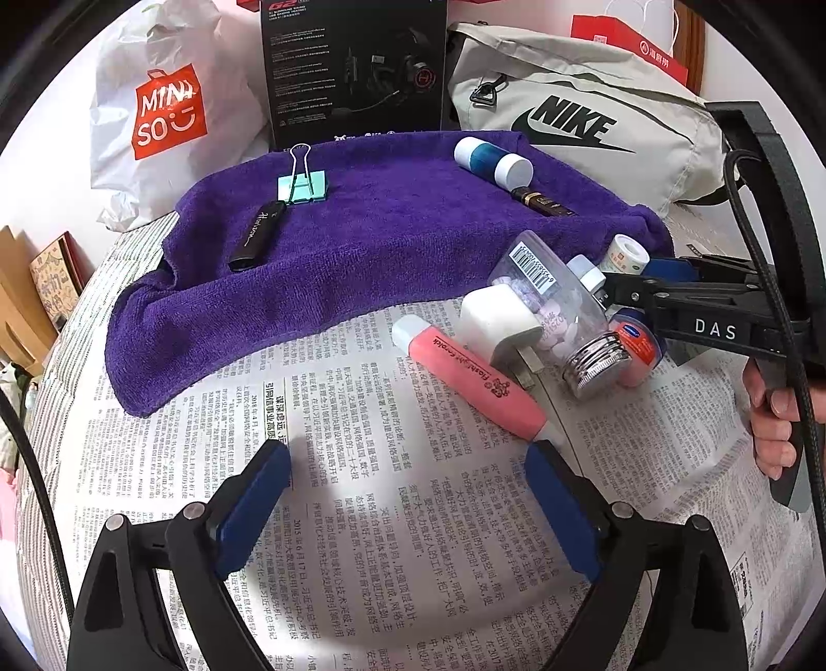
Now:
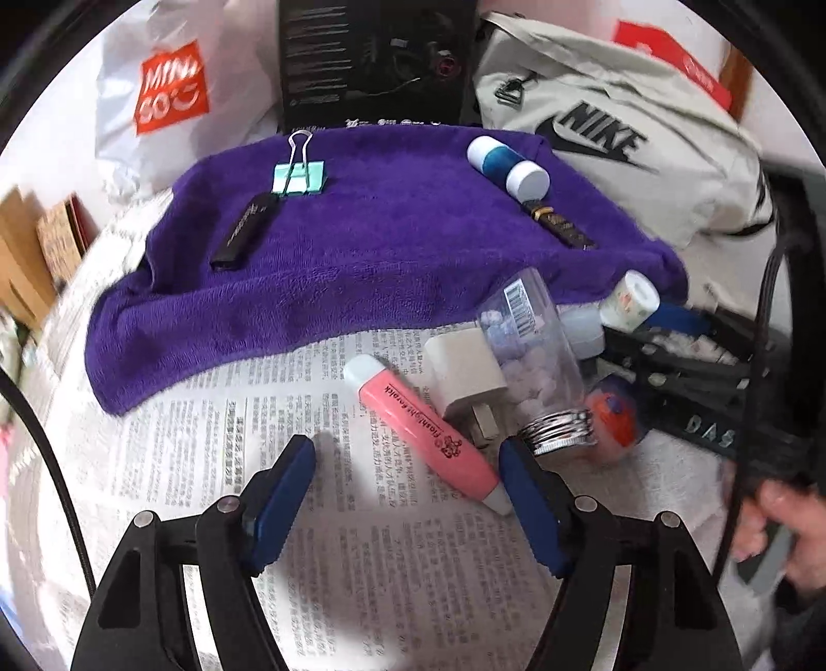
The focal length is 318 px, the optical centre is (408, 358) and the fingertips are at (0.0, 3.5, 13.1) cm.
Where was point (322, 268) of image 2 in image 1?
[352, 244]
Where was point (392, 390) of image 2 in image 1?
[440, 342]
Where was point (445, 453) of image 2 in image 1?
[495, 394]
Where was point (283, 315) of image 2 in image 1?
[318, 291]
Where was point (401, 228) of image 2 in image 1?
[409, 220]
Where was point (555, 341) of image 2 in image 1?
[569, 287]
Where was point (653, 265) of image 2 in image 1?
[638, 228]
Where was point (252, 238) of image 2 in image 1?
[268, 240]
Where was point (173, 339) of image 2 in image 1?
[203, 329]
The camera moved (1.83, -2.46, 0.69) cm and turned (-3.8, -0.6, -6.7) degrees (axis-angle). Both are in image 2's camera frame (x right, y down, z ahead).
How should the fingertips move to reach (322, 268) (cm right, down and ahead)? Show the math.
In image 1: (352, 244)
Lens distortion: small
Without the rotation = (352, 244) rotated by (3.8, 0.6, 6.7) degrees = (369, 214)
Parallax in y = 214 - 268 = -54 px
Pixels from centre = 214 - 358 = -144 px
Depth = (focal length · move down - pixels from centre · move ahead) / parallax = (318 · (-2.46) - (-144) · 0.69) / (-54) = (-782.28 - (-99.36)) / (-54) = -682.92 / (-54) = 12.6 cm
Right of the camera ≈ -3.6 cm
Down from the camera ≈ -3.8 cm
From the fingertips = (right, down, depth) - fingertips = (-3.6, -3.8, 12.6) - (0.0, 3.5, 13.1) = (-3.6, -7.3, -0.5) cm
Would closing now pinch that exact spot? no
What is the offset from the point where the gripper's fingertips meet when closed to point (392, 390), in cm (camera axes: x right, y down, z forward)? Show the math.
In image 1: (440, 342)
Lens distortion: small
Without the rotation = (440, 342) rotated by (3.8, 0.6, 6.7) degrees = (446, 325)
Parallax in y = 325 - 390 = -65 px
Pixels from centre = 325 - 358 = -33 px
Depth = (focal length · move down - pixels from centre · move ahead) / parallax = (318 · (-2.46) - (-33) · 0.69) / (-65) = (-782.28 - (-22.77)) / (-65) = -759.51 / (-65) = 11.7 cm
Right of the camera = (x - centre x) · depth / focal length = (392 - 408) · 11.7 / 318 = -0.6 cm
Down from the camera = (y - centre y) · depth / focal length = (390 - 358) · 11.7 / 318 = 1.2 cm
From the fingertips = (right, down, depth) - fingertips = (-0.6, 1.2, 11.7) - (0.0, 3.5, 13.1) = (-0.6, -2.3, -1.4) cm
Would closing now pinch that exact spot? no
